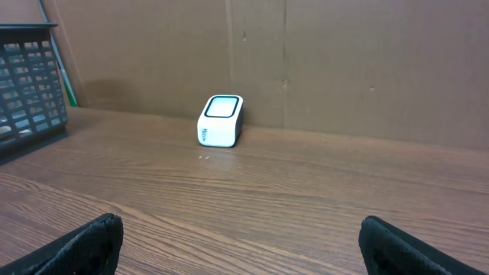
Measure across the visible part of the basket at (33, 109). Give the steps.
Physical size ≈ 26.5 cm
Opposite edges: (33, 24), (33, 140)
Apparent size = 140 - 24 = 116 px
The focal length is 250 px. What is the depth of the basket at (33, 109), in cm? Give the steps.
Depth = focal length * physical size / apparent size = 250 * 26.5 / 116 = 57.1 cm
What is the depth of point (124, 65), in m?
0.789
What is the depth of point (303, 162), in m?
0.492
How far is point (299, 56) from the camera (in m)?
0.568
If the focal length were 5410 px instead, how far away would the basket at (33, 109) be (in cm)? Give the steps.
Depth = focal length * physical size / apparent size = 5410 * 26.5 / 116 = 1235.9 cm
